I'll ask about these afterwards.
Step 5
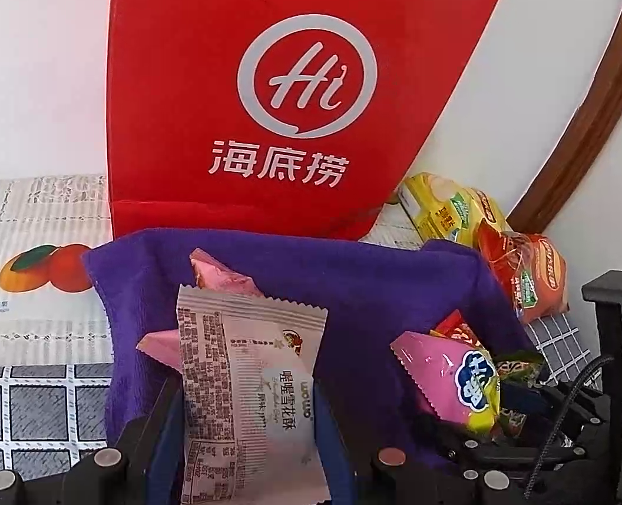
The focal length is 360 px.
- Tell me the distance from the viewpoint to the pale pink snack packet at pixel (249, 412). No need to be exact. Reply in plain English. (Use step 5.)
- Around 98 mm.
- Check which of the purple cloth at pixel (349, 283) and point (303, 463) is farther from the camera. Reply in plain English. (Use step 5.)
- The purple cloth at pixel (349, 283).
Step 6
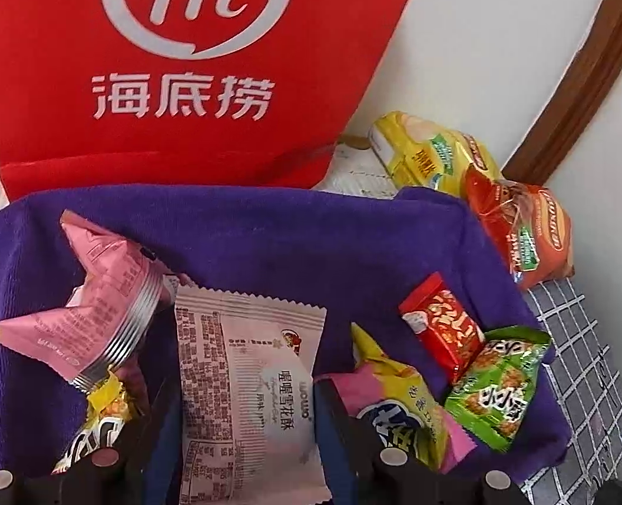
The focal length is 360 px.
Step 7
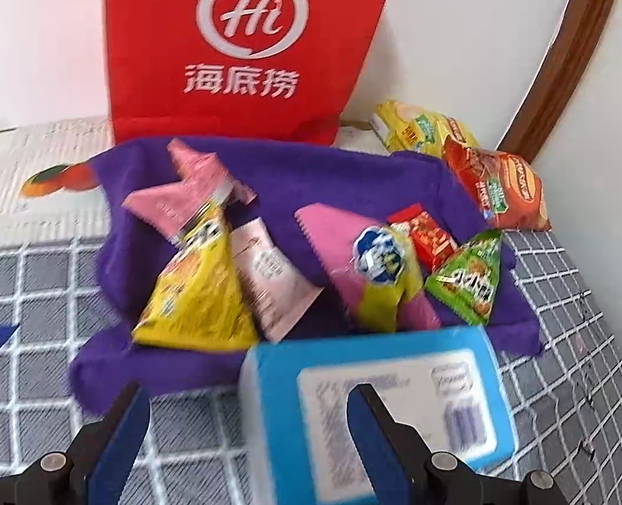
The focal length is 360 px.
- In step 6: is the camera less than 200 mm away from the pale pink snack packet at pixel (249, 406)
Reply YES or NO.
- YES.
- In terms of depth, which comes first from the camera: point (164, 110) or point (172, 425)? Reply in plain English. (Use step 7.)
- The nearer one is point (172, 425).
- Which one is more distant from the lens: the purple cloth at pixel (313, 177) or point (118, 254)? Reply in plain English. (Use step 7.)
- My answer is the purple cloth at pixel (313, 177).
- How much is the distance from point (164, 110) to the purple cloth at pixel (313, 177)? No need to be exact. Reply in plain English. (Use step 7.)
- roughly 149 mm
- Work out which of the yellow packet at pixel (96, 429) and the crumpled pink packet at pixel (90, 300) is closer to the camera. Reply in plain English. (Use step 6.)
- It's the yellow packet.
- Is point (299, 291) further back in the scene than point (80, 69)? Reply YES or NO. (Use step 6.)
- YES.
